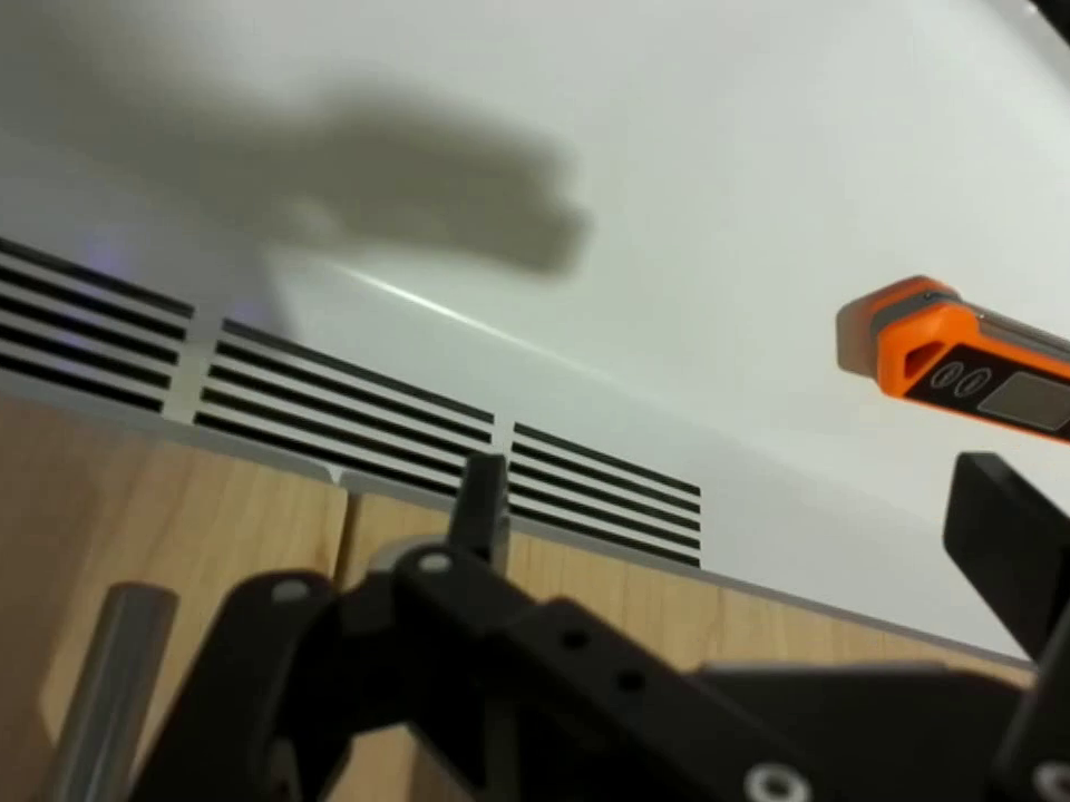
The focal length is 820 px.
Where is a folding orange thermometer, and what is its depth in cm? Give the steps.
Pixel: (968, 363)
Edge pixels: (998, 424), (1033, 328)
Apparent size = √((1033 - 998)² + (424 - 328)²) = 102 px
Actual size ≈ 3.8 cm
Distance = focal length · actual size / apparent size = 820 · 3.8 / 102 = 30.5 cm
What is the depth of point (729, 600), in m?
0.280
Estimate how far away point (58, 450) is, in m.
0.170
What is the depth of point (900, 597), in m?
0.359
